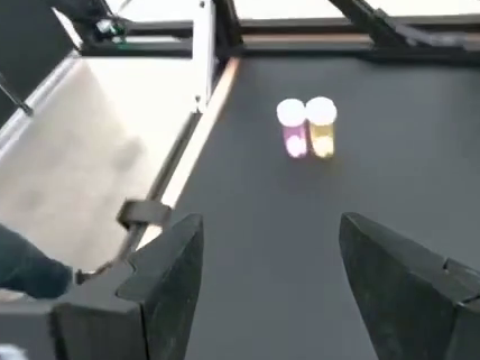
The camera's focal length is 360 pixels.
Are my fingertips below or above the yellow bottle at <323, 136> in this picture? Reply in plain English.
In the picture, the fingertips are below the yellow bottle at <323, 136>.

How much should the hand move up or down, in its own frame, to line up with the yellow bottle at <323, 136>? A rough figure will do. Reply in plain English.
The up/down offset of the yellow bottle at <323, 136> from the tool axis, in the tool frame, is 4 cm down.

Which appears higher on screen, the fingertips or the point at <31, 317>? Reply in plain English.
In the picture, the fingertips appear higher than the point at <31, 317>.

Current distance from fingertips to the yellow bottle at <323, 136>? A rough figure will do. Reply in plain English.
From the end effector fingertips to the yellow bottle at <323, 136> it is 27 cm.

